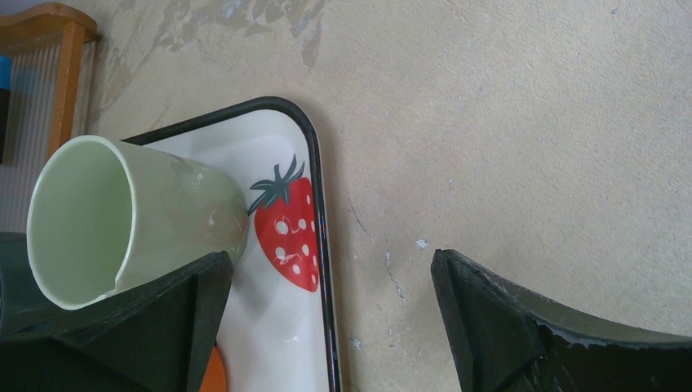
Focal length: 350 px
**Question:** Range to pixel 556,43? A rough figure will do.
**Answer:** 18 cm.

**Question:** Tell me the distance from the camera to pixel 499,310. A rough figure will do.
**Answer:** 9 cm.

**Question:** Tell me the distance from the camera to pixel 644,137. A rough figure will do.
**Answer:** 16 cm.

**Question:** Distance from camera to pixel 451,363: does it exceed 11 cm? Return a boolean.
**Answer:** True

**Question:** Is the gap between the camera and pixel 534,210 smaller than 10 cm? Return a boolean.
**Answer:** False

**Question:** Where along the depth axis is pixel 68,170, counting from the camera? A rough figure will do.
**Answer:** 19 cm.

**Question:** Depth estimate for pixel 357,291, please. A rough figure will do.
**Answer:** 21 cm.

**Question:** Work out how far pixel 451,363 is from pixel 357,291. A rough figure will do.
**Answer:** 6 cm.

